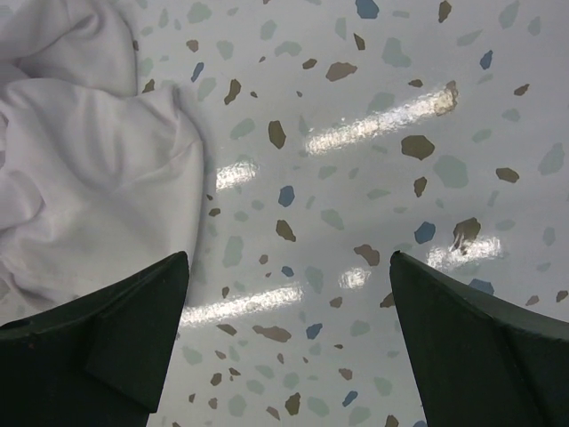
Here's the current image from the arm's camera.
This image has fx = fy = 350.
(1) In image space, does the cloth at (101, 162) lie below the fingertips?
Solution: No.
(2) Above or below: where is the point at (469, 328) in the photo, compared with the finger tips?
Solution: Below.
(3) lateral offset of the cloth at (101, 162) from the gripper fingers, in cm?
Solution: Left by 14.2cm.
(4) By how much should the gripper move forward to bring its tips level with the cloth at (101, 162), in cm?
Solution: Around 11.8cm.
